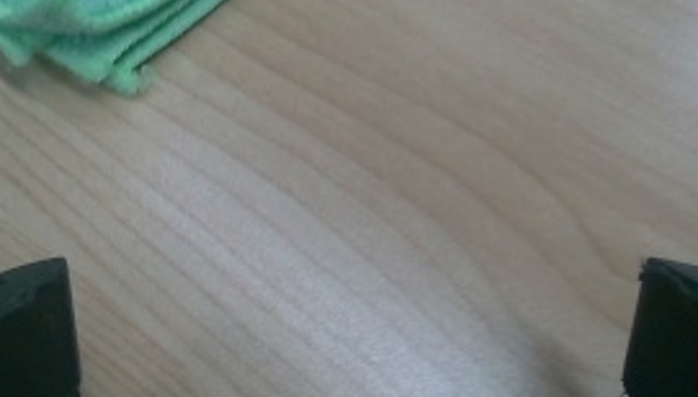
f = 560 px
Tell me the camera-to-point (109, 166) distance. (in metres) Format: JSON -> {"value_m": 0.131}
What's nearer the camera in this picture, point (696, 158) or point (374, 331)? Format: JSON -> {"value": "point (374, 331)"}
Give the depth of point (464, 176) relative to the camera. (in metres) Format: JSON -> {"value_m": 0.134}
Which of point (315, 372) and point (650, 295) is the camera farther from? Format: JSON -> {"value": "point (315, 372)"}
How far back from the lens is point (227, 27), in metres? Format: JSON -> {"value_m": 0.157}
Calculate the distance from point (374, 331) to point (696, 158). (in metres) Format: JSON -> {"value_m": 0.089}
